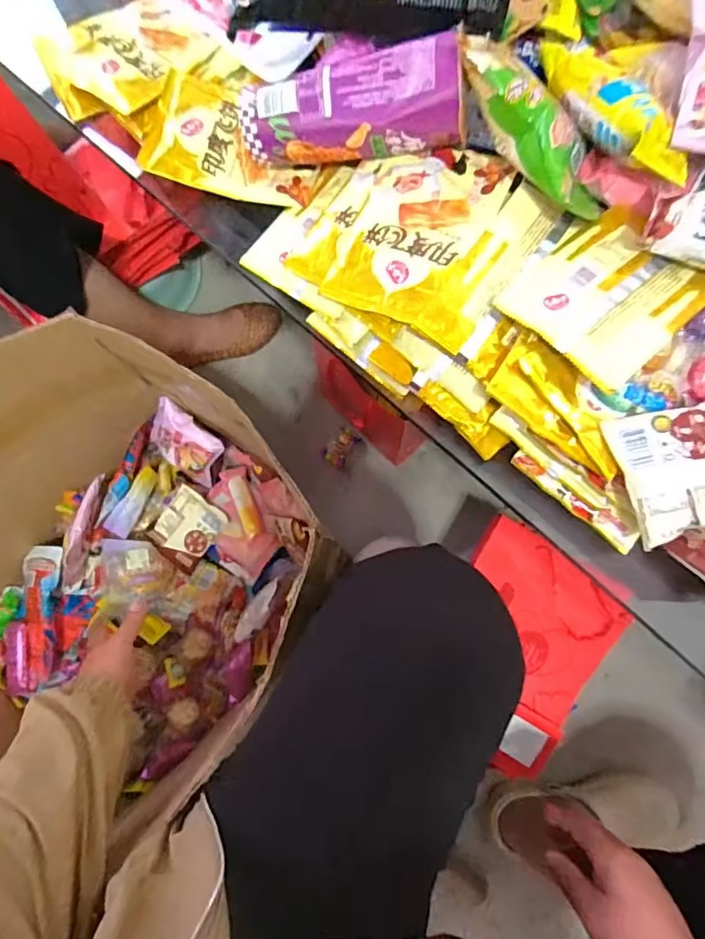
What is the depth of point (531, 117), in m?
0.35
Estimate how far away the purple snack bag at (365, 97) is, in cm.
39.5
